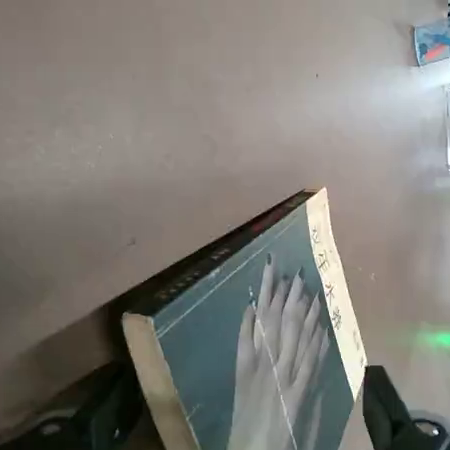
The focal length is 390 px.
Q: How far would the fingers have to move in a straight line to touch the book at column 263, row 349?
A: About 0.034 metres.
